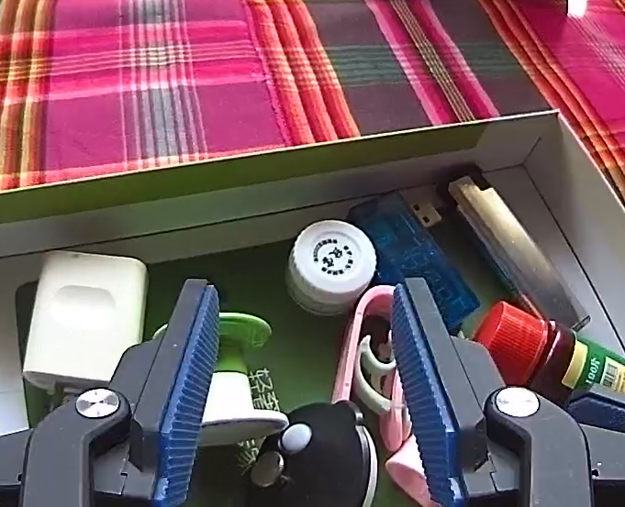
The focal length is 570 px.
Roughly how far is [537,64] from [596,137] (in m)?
0.06

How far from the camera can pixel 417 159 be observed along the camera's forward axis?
0.677ft

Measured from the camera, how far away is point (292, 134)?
0.23 m

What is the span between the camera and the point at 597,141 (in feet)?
0.87

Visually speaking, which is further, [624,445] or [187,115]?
[187,115]

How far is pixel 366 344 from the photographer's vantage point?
0.17 metres

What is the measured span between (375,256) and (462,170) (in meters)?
0.07

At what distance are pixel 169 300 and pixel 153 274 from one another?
11 mm

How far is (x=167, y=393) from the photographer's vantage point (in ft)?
0.28

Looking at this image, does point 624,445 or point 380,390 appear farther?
point 380,390

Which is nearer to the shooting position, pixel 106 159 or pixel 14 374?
pixel 14 374

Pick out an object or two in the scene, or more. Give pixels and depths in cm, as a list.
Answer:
- black gadget [312,480]: 13.9 cm

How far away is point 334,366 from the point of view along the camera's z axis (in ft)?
0.60

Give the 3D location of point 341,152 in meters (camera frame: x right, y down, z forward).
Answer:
(0.010, -0.034, 0.188)

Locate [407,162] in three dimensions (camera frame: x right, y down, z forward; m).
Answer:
(0.035, -0.033, 0.206)

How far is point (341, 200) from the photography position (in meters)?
0.21

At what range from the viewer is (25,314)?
16.9 cm
